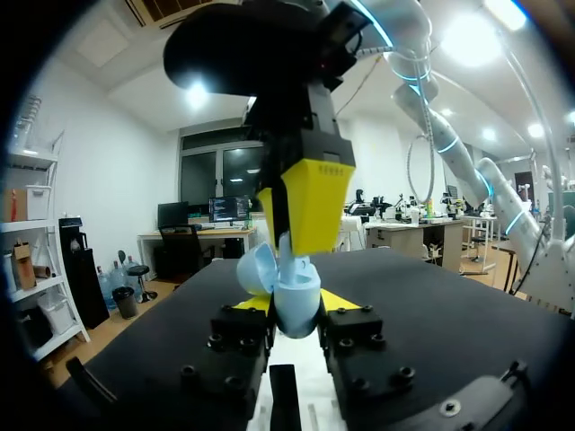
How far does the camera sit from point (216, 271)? About 520 mm from the camera.
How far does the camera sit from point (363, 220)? About 1833 mm from the camera.
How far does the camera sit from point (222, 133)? About 2806 mm from the camera.
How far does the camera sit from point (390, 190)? About 2713 mm from the camera.
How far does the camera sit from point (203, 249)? About 2040 mm from the camera.
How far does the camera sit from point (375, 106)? About 2360 mm from the camera.
